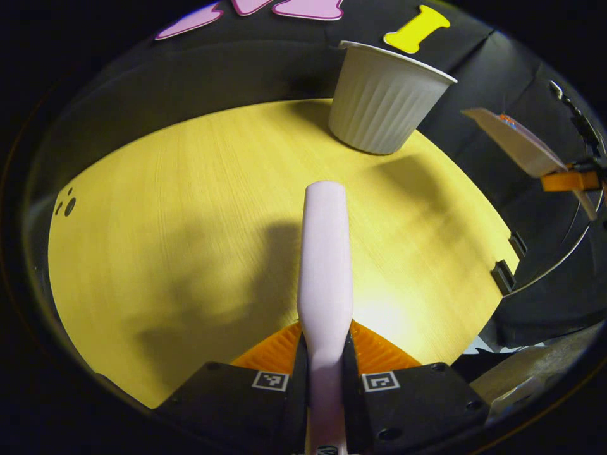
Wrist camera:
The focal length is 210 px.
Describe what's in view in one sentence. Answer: A black and orange gripper holds a pale pink handle-like object over a yellow wood-grain surface, with a ribbed off-white cup near the black wall at the back.
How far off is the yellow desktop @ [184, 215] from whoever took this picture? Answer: About 25.6 cm
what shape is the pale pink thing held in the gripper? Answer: long and rod-like
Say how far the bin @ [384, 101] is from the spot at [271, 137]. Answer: About 22.9 cm
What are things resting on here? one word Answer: table
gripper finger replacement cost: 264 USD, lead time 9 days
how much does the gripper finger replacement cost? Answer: 264 USD
